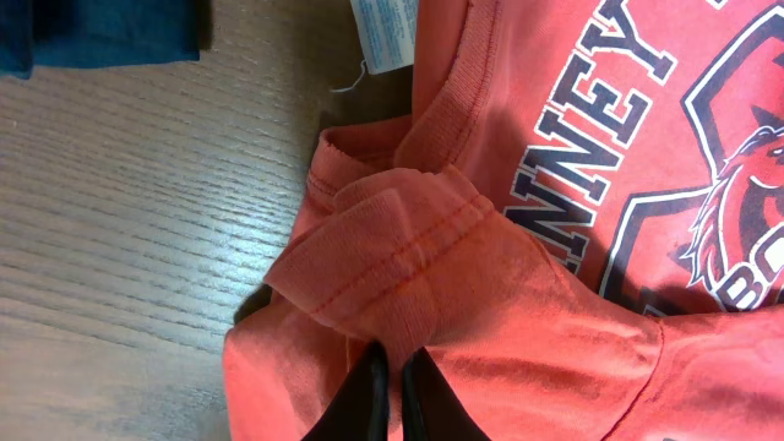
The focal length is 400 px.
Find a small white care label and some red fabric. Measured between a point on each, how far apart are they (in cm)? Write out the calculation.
Small white care label: pixel (374, 22), depth ~ 14.4 cm
Red fabric: pixel (632, 233), depth ~ 18.6 cm
Gap across the image ~ 14.2 cm
Depth gap = 18.6 - 14.4 = 4.2 cm
Straight-line distance = sqrt(gap across the image**2 + depth gap**2) = sqrt(14.2**2 + 4.2**2) = 14.8 cm
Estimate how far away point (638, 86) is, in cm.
16.6
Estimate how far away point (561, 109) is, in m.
0.164
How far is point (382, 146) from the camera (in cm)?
15.3
